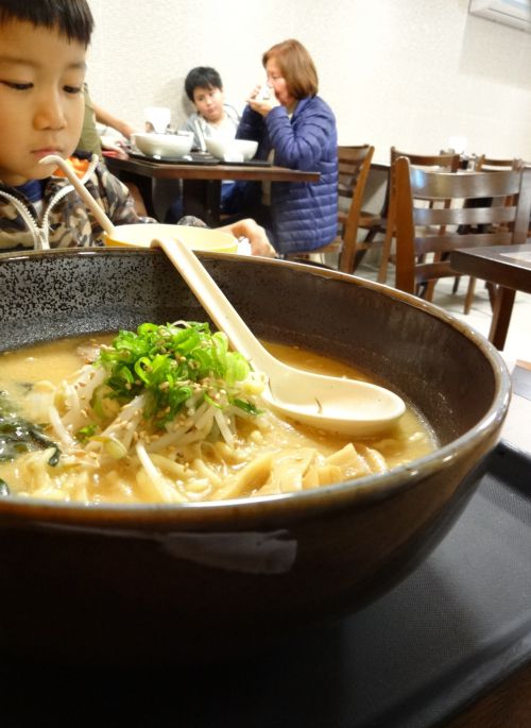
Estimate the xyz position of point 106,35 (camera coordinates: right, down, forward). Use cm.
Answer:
(-129, -266, 471)

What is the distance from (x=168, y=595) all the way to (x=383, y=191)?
21.6ft

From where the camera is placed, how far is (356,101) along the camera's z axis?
20.9 feet

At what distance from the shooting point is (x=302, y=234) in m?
3.92

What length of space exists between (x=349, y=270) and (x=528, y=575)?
15.3 ft

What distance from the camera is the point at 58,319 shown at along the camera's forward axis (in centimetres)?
90

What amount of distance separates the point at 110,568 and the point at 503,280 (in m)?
1.72

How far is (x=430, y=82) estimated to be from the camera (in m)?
6.87

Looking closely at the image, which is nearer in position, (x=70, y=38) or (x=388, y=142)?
(x=70, y=38)

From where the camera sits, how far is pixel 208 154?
3695 mm

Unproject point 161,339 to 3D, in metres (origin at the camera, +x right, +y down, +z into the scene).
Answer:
(-0.13, -0.03, 0.72)

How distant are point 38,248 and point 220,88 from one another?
4.26m

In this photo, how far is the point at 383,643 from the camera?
45cm

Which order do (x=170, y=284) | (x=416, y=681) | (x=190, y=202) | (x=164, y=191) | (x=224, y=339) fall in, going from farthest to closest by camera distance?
(x=164, y=191), (x=190, y=202), (x=170, y=284), (x=224, y=339), (x=416, y=681)

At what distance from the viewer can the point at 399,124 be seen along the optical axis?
6848 mm

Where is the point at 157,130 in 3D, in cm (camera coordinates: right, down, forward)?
(-71, -155, 384)

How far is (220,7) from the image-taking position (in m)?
5.15

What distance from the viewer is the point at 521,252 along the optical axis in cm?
196

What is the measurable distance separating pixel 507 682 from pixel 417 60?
7.39 m

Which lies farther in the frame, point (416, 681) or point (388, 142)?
point (388, 142)

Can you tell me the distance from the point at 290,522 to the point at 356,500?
0.04 metres

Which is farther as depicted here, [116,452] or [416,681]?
[116,452]

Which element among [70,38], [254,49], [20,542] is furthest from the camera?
[254,49]
